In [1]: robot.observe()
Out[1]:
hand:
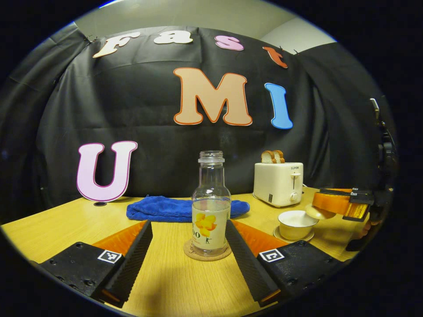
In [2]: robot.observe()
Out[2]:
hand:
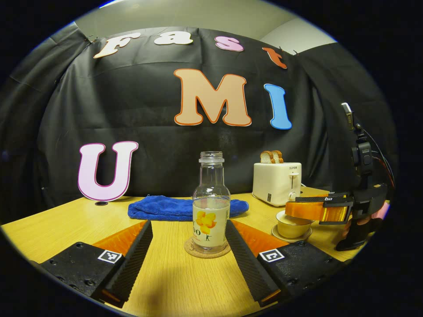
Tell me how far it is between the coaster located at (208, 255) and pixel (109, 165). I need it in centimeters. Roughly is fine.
59
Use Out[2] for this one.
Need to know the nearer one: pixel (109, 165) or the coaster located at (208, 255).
coaster located at (208, 255)
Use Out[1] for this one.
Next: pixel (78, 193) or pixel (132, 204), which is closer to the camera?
pixel (132, 204)
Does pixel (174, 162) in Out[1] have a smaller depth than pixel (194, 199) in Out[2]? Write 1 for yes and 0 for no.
0
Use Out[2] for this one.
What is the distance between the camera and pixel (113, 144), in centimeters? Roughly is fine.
53
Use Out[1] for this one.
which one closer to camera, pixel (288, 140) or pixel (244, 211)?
pixel (244, 211)
